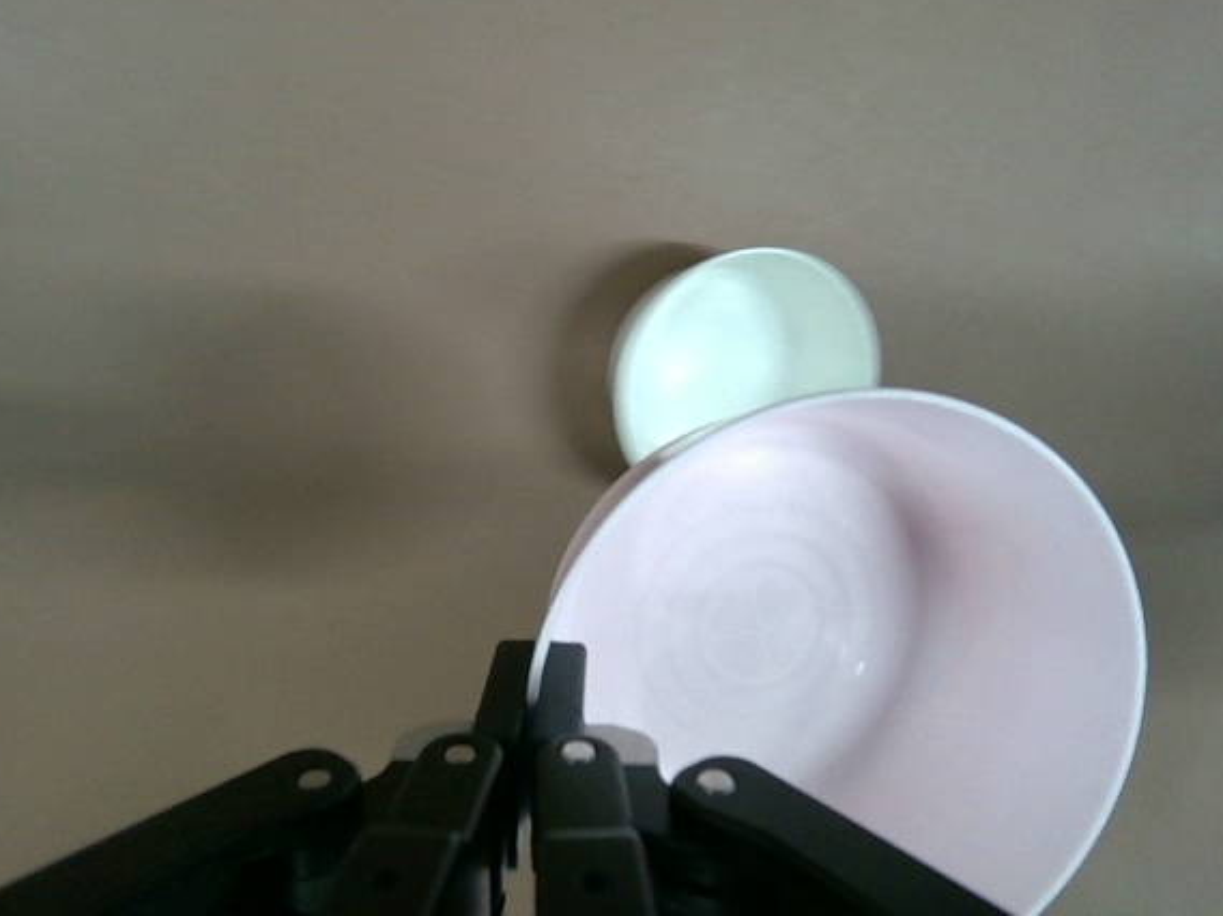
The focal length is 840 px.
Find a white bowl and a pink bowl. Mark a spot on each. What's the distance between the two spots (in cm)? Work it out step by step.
White bowl: pixel (746, 345), depth ≈ 37.8 cm
Pink bowl: pixel (875, 637), depth ≈ 19.0 cm
Offset across the image ≈ 8.1 cm
Depth offset = 37.8 - 19.0 = 18.8 cm
Distance = √(offset across the image² + depth offset²) = √(8.1² + 18.8²) = 20.5 cm
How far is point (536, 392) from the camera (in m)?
0.371
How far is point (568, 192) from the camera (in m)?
0.351
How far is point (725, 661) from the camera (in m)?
0.188
